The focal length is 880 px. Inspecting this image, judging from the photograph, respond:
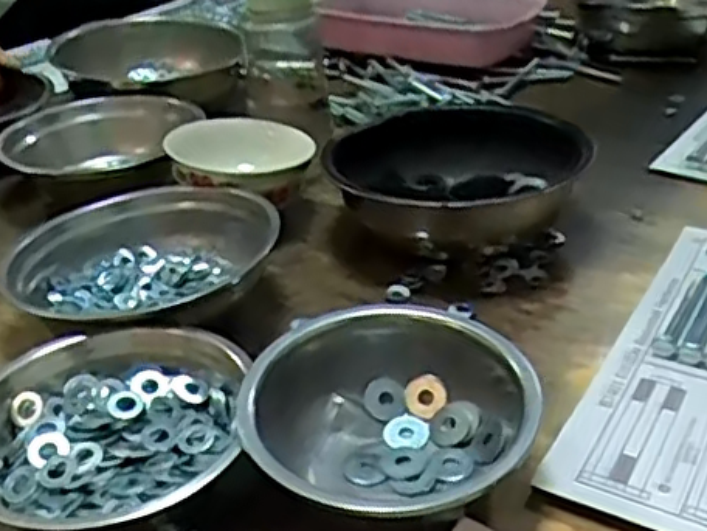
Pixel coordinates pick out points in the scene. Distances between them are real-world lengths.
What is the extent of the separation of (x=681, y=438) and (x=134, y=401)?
0.360 metres

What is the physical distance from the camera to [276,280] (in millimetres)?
780

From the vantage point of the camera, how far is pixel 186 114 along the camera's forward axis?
3.181ft

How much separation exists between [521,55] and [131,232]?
0.692m

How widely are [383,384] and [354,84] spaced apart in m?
0.683

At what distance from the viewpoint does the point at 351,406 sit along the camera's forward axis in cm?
59.7

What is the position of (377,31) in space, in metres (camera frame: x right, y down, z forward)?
(0.035, -0.337, 1.266)

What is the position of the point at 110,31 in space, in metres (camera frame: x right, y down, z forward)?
(-0.335, -0.323, 1.212)

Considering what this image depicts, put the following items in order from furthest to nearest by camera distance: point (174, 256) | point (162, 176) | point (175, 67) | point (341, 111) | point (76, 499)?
1. point (175, 67)
2. point (341, 111)
3. point (162, 176)
4. point (174, 256)
5. point (76, 499)

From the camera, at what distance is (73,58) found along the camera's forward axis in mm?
1224

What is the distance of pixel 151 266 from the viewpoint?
784mm

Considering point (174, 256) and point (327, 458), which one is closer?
point (327, 458)

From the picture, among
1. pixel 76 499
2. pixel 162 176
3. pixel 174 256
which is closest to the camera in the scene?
pixel 76 499

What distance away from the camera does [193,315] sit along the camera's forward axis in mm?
682

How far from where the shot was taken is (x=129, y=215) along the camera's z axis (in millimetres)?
776

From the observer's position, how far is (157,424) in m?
0.569

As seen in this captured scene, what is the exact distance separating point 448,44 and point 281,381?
841 mm

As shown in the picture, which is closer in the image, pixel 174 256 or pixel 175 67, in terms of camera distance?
pixel 174 256

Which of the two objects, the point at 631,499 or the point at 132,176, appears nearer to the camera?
the point at 631,499

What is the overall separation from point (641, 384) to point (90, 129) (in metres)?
0.649

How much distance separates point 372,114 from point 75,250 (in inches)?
16.98

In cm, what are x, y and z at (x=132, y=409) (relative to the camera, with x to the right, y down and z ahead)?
(-14.4, 9.4, 57.3)

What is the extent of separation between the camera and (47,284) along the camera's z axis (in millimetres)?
741
